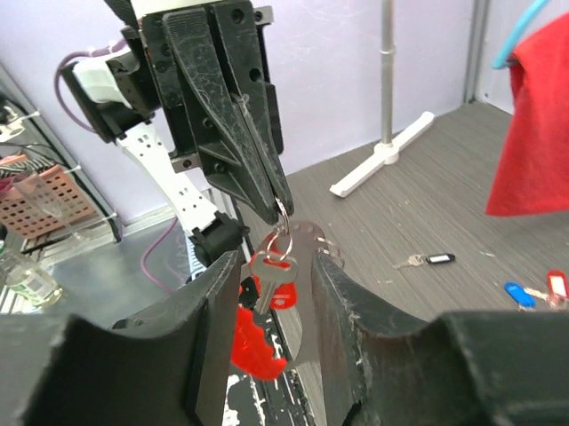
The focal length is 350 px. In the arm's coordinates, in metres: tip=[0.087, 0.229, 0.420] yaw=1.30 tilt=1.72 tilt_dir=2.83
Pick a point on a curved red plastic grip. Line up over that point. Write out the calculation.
Curved red plastic grip: at (255, 355)
Where the gripper would land: below the picture
Gap right in the picture ~ -0.031 m
Gap up in the picture ~ 0.000 m
Picture right, in the arm's axes = (cos(yaw), sin(yaw)) = (cos(1.30), sin(1.30)) = (0.267, 0.964)
Picture up, in the arm's axes = (-sin(yaw), cos(yaw)) = (-0.964, 0.267)
Move = gap right * picture right + gap up * picture up = -0.031 * (0.267, 0.964) + 0.000 * (-0.964, 0.267) = (-0.008, -0.030) m
Target = tip + move = (0.087, 0.229) + (-0.008, -0.030) = (0.079, 0.199) m
Distance to move = sqrt((-0.008)**2 + (-0.030)**2) = 0.031 m
Lined up to begin with (within 0.02 m)? 0.031 >= 0.02, so no
